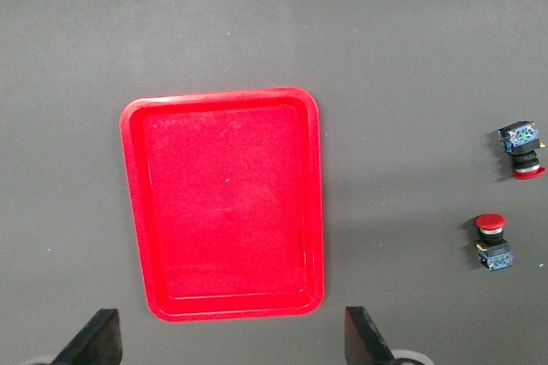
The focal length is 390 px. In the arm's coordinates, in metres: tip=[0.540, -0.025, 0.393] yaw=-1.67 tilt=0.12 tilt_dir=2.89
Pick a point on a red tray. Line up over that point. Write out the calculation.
Red tray: at (222, 205)
Where the gripper would land: (256, 174)
Gap right in the image ~ -0.050 m
Gap up in the image ~ -0.046 m
Image right, in the arm's axes = (cos(yaw), sin(yaw)) = (cos(-1.67), sin(-1.67)) = (-0.099, -0.995)
Image up, in the arm's axes = (-sin(yaw), cos(yaw)) = (0.995, -0.099)
Move = gap right * image right + gap up * image up = -0.050 * (-0.099, -0.995) + (-0.046) * (0.995, -0.099) = (-0.041, 0.054) m
Goal = tip + move = (0.540, -0.025) + (-0.041, 0.054) = (0.499, 0.029) m
Distance to move = sqrt((-0.041)**2 + 0.054**2) = 0.068 m
Already lined up (within 0.02 m)? 0.068 >= 0.02, so no
